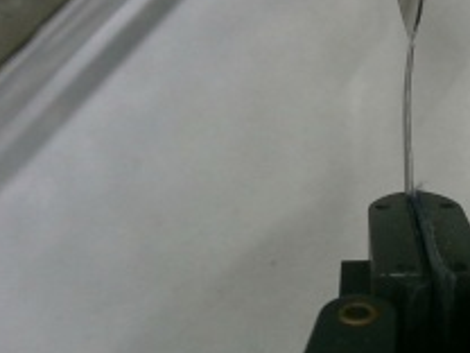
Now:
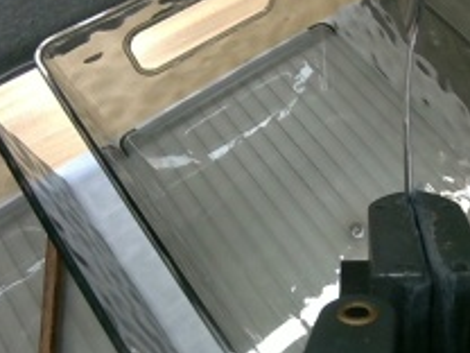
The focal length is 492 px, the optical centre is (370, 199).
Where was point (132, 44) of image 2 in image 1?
out of view
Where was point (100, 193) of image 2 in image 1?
out of view
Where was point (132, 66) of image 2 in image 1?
out of view
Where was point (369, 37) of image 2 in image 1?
out of view
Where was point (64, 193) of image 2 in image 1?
out of view
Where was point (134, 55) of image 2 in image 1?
out of view
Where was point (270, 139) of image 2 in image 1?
out of view
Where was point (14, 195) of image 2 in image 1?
out of view
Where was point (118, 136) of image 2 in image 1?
out of view
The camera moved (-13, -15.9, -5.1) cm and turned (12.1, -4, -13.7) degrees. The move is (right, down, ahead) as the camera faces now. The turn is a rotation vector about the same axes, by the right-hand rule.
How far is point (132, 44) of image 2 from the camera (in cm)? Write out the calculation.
Match in image 1: out of view, so can't triangulate
Depth by eye ≈ 23.8 cm
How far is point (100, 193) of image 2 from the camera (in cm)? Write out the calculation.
Match in image 1: out of view, so can't triangulate
Depth by eye ≈ 26.1 cm
